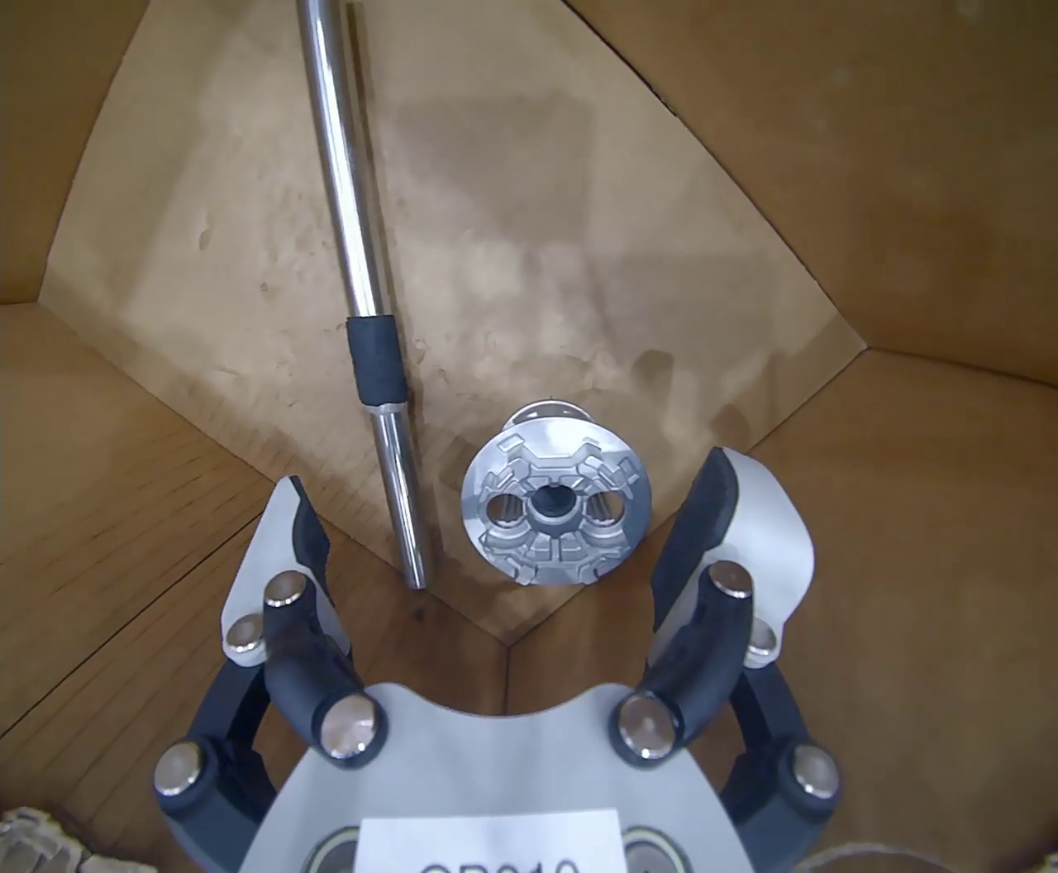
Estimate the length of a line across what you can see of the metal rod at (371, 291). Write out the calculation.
Actual size ≈ 1.6 cm
Opposite edges: (346, 296), (390, 289)
Size in the image = √((390 - 346)² + (296 - 289)²) = 45 px
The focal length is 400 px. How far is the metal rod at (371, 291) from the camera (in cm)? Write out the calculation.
Depth = focal length · actual size / size in the image = 400 · 1.6 / 45 = 14.2 cm
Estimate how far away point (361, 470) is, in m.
0.193
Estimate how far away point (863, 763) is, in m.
0.083
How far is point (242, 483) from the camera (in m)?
0.189
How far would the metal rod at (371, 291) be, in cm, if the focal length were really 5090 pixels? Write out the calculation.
Depth = focal length · actual size / size in the image = 5090 · 1.6 / 45 = 181.0 cm
